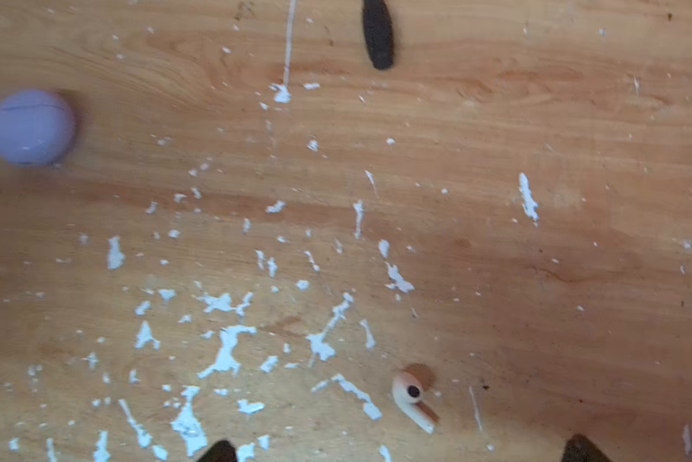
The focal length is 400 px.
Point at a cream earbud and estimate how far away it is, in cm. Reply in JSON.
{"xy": [406, 385], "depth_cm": 19.9}
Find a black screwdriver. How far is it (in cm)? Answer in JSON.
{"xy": [374, 15], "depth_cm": 27.1}
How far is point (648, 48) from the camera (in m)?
0.266
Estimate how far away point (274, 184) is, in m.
0.253
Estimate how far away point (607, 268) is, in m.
0.226
